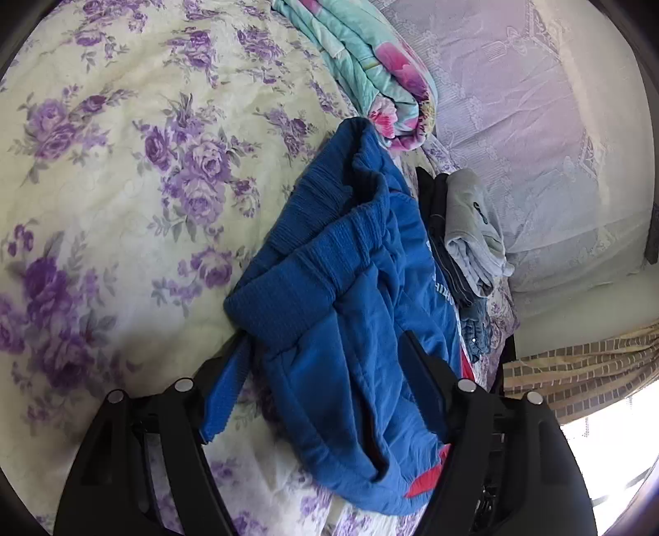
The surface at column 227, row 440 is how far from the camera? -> Roughly 3.3in.
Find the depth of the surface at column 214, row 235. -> Roughly 4.2in.
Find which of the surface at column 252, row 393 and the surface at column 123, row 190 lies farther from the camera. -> The surface at column 252, row 393.
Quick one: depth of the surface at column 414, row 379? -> Roughly 3.6in.
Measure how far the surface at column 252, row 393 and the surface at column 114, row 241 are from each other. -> Roughly 3.4in.
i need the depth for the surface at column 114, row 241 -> Roughly 2.6in.
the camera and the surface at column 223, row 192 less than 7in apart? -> Yes.
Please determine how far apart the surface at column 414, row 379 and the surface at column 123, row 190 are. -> Roughly 5.4in.
